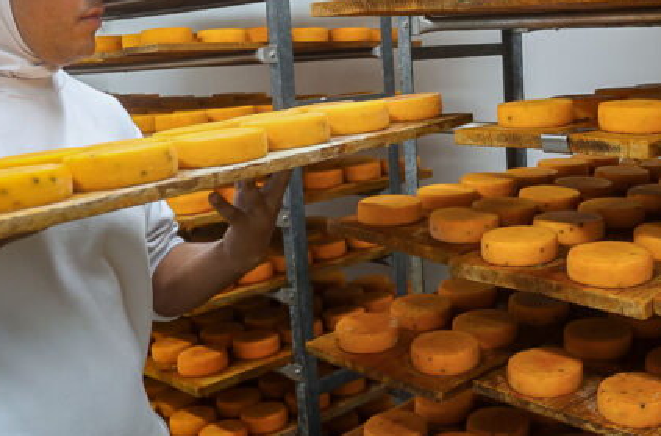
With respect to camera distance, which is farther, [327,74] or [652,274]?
[327,74]

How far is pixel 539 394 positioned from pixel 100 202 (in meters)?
1.04

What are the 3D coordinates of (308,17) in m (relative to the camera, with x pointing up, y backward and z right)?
(1.05, -4.11, -0.11)

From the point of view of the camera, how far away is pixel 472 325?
1972 mm

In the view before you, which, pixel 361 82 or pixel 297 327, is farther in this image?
pixel 361 82

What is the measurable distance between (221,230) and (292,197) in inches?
37.9

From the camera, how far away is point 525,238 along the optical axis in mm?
1661

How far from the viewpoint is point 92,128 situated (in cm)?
159

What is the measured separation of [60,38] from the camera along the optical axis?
141 cm

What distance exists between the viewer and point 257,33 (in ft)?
10.4

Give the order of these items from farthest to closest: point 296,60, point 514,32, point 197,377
point 296,60
point 197,377
point 514,32

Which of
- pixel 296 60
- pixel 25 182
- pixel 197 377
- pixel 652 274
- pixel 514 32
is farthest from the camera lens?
pixel 296 60

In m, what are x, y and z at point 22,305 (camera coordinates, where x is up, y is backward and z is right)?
(-0.15, -1.36, -0.51)

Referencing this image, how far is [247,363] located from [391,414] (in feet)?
2.98

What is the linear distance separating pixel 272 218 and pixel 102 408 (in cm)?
49

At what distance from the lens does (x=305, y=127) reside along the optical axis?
1.55 metres

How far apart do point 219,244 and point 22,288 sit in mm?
423

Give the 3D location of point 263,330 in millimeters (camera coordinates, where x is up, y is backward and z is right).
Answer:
(-437, -3049, -253)

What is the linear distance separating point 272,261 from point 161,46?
0.89m

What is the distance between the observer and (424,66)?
3.53 m

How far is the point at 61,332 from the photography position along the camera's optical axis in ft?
4.58

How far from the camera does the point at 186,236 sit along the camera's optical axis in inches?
138

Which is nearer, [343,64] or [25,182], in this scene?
[25,182]
